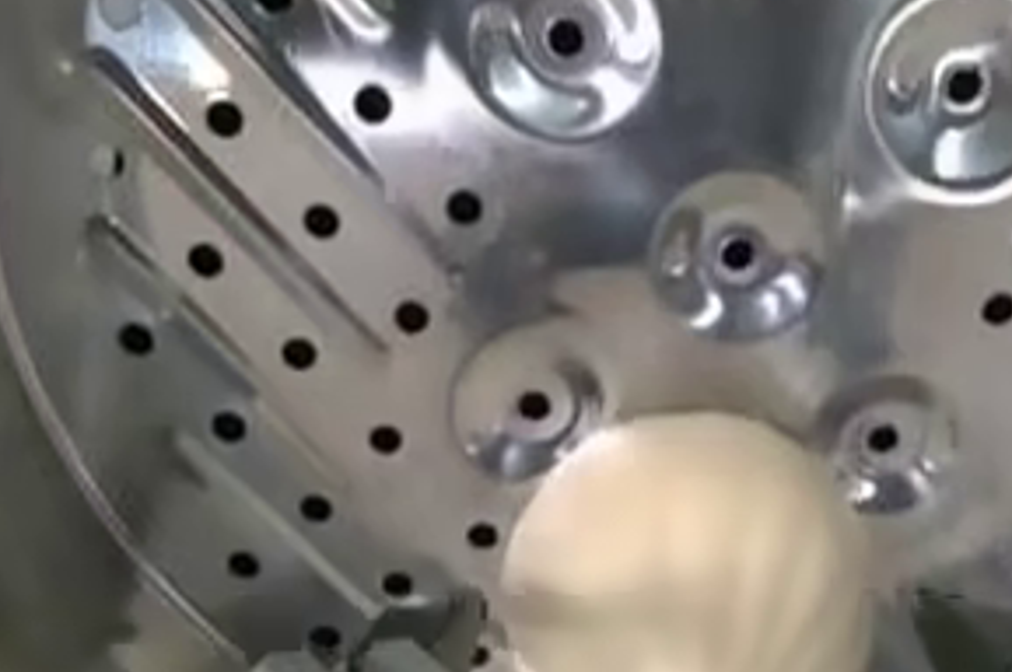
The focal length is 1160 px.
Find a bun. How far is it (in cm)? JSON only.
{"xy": [681, 575], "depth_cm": 23.6}
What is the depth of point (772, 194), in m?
0.218
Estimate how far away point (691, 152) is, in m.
0.214
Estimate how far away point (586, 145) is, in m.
0.214
